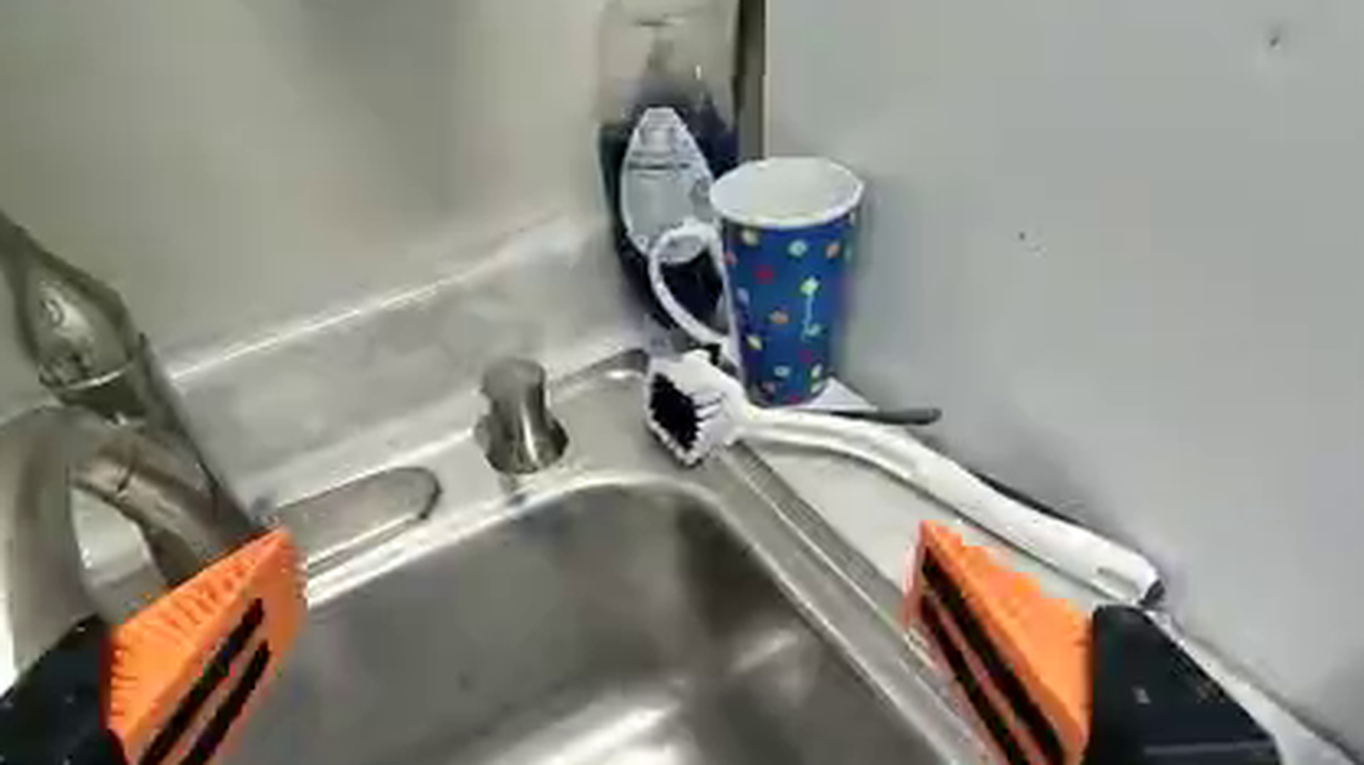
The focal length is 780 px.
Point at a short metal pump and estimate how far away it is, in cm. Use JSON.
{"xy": [521, 423], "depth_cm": 48.6}
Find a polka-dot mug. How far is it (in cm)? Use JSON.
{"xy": [786, 279], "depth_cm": 45.2}
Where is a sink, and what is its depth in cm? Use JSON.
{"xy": [603, 763], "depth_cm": 54.3}
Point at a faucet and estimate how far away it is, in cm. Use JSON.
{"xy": [17, 531], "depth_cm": 21.8}
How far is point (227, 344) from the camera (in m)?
0.49
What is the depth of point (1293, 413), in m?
0.29
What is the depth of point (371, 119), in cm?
47.3
